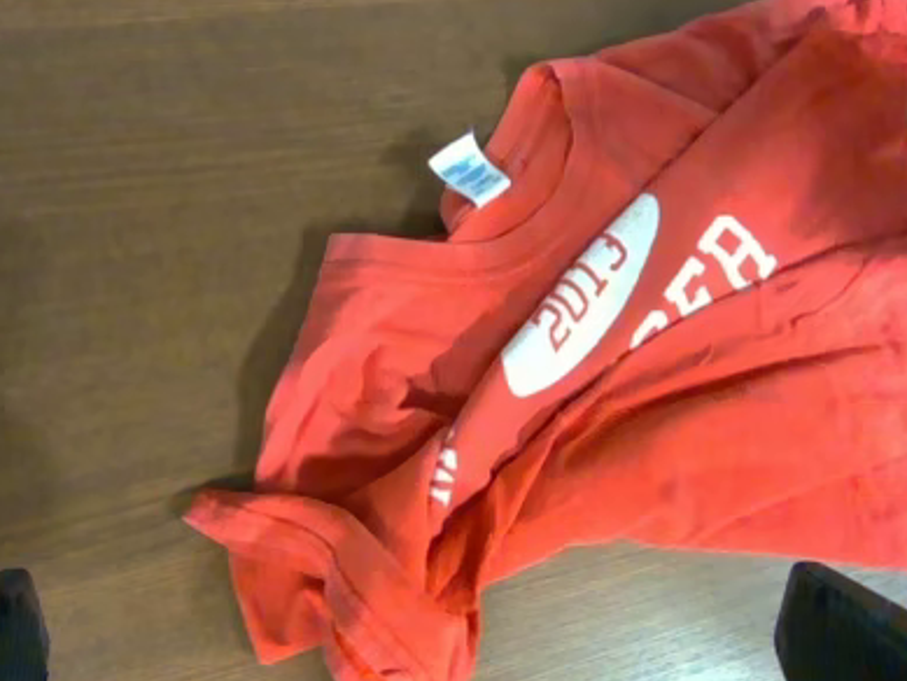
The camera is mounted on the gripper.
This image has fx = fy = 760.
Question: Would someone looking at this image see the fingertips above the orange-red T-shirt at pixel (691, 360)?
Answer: no

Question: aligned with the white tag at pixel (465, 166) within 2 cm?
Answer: no

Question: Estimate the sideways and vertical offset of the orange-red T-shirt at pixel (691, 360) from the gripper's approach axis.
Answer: 16.0 cm right and 13.3 cm down

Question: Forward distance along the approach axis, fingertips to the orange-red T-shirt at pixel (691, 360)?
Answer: 32.1 cm

